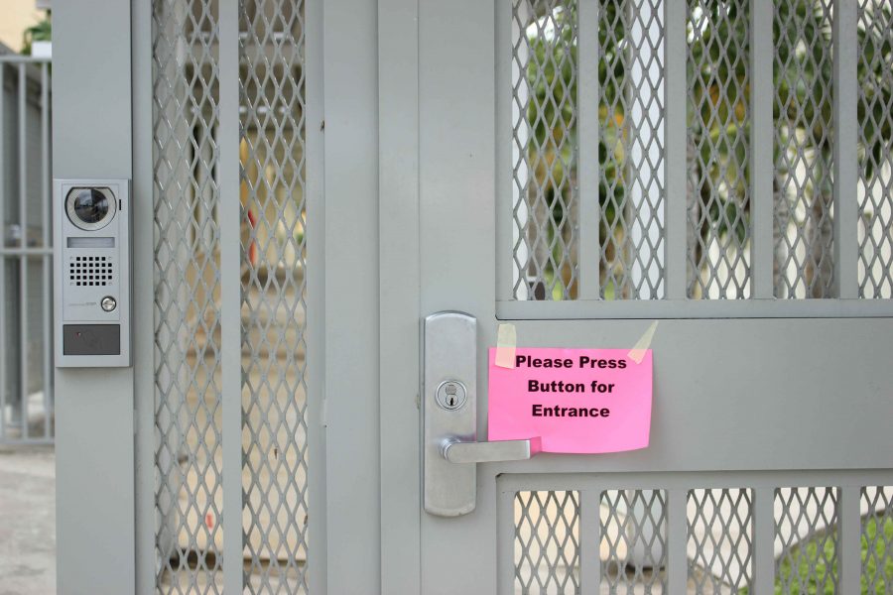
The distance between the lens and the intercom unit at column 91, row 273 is 148.8 cm.
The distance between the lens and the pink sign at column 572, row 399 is 151.5 cm.
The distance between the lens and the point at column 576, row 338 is 151.7 cm.
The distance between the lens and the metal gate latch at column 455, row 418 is 149.2 cm.
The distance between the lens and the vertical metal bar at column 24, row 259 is 434.8 cm.
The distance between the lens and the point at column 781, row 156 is 155.9 cm.
